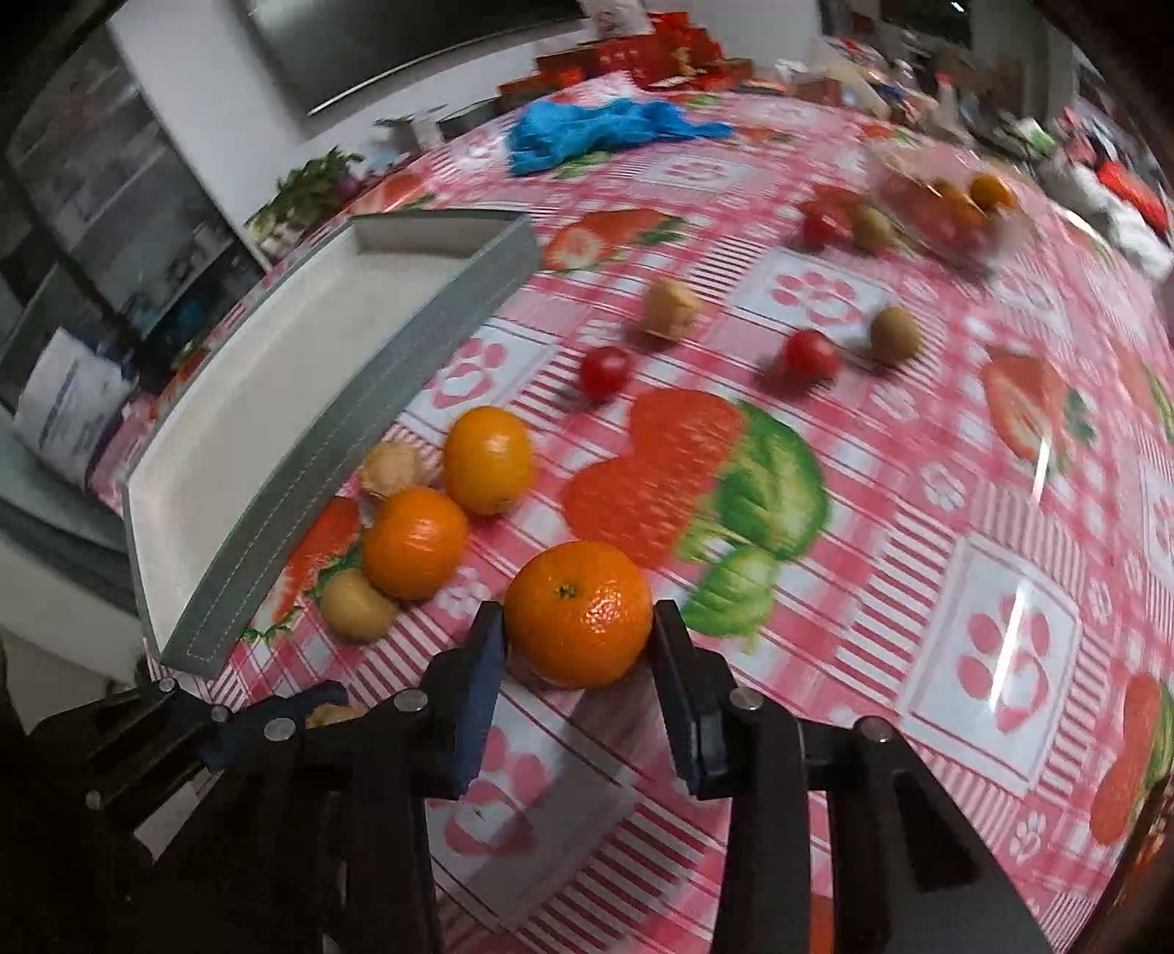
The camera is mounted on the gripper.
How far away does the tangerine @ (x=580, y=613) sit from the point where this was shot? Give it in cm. 10.2 cm
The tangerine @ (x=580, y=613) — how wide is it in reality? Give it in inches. 1.5 in
